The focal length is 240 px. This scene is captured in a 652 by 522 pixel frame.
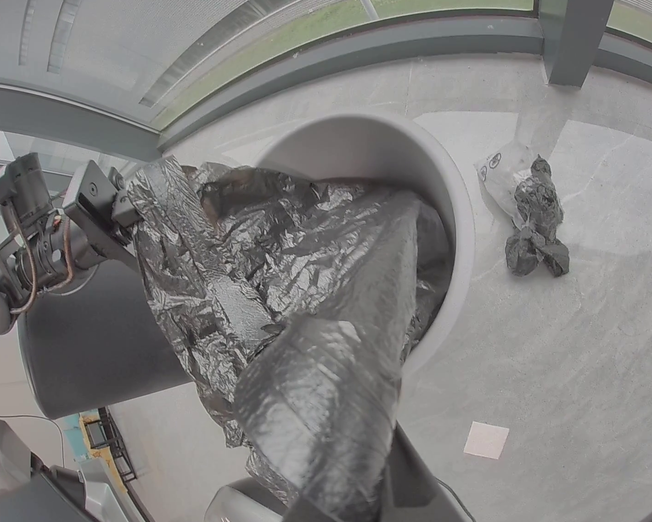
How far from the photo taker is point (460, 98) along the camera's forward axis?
34.6cm

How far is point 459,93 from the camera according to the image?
34.8 centimetres

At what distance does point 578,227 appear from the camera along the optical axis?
23.0 cm

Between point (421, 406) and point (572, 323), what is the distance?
0.27 meters

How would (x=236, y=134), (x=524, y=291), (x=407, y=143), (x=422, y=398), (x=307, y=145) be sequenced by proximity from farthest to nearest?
(x=236, y=134), (x=422, y=398), (x=524, y=291), (x=307, y=145), (x=407, y=143)

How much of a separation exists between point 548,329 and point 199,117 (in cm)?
111.4

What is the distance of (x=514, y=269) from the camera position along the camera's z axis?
260mm

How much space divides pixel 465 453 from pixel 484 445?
0.121 feet

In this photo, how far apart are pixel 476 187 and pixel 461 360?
10.79 inches

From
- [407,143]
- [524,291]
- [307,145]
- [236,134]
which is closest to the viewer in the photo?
[407,143]

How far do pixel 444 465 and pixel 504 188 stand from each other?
17.95 inches

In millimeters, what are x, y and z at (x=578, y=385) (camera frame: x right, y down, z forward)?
(366, 175, 198)

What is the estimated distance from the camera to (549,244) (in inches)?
8.85

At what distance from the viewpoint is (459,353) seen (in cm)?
31.1

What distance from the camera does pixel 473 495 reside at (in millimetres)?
248

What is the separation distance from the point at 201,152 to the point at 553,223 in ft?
3.22

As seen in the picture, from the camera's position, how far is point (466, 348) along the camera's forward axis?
306 millimetres

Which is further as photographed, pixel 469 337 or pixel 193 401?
pixel 193 401

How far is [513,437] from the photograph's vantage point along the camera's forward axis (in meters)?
0.24

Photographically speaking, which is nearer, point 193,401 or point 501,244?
point 501,244

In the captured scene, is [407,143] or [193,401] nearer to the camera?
[407,143]

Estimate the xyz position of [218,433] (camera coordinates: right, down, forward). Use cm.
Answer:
(-38.7, 55.9, 66.5)

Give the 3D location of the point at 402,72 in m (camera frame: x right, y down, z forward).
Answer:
(0.140, -0.393, 0.412)
